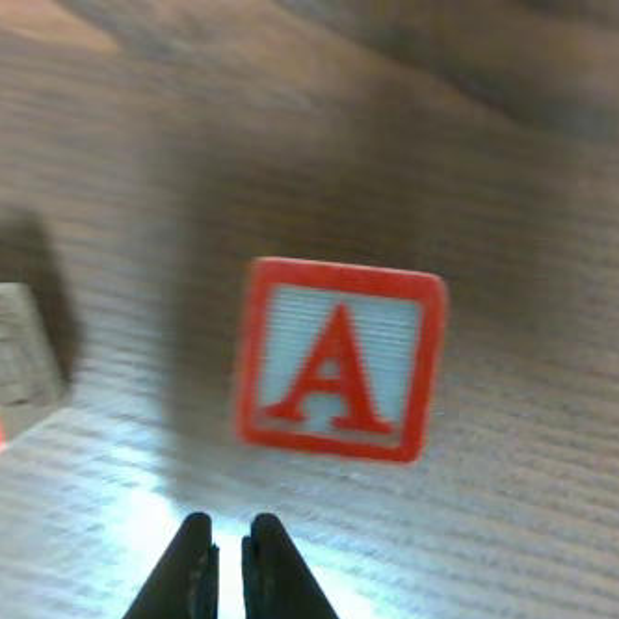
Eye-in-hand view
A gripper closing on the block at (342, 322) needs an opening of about 3.0 cm.
